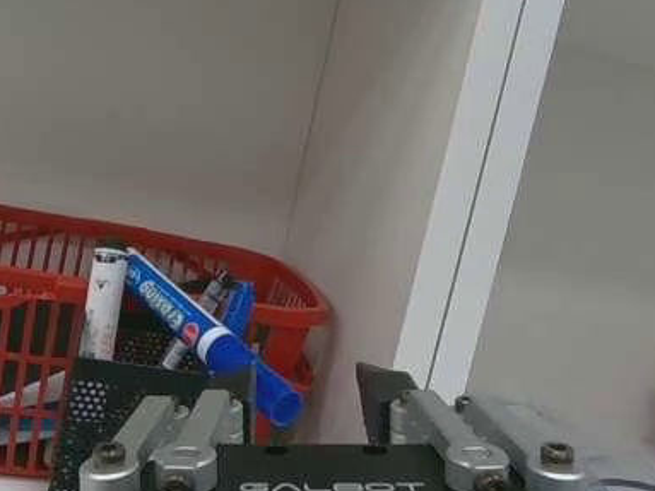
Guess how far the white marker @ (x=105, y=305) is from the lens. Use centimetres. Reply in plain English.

Measured from the camera, the white marker @ (x=105, y=305) is 29.1 cm away.

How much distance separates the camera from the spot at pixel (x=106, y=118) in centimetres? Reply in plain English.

The z-distance from the camera to the spot at pixel (x=106, y=118) is 47.2 cm.

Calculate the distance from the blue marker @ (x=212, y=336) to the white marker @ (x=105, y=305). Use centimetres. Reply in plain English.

Taking depth into account, the blue marker @ (x=212, y=336) and the white marker @ (x=105, y=305) are 6.3 cm apart.

